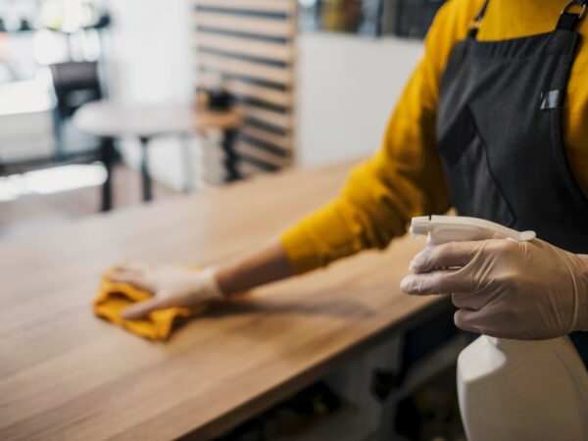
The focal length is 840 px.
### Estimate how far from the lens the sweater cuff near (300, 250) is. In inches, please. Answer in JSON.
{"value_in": 54.4}

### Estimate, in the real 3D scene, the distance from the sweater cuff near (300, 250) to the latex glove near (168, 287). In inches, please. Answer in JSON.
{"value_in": 9.0}

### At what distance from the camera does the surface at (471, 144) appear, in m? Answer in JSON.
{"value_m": 1.271}

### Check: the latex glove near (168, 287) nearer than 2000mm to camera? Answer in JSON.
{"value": true}

